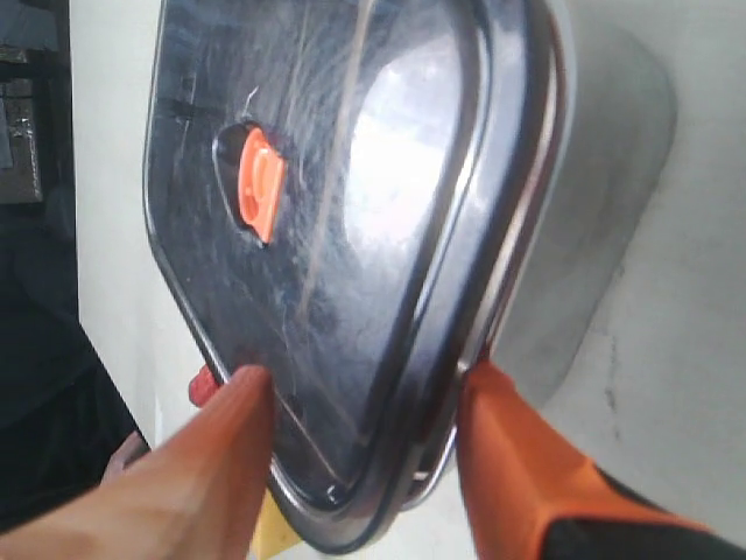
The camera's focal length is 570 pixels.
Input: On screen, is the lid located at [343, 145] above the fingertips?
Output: yes
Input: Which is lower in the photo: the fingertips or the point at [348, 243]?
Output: the fingertips
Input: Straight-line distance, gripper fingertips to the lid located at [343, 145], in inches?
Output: 2.3
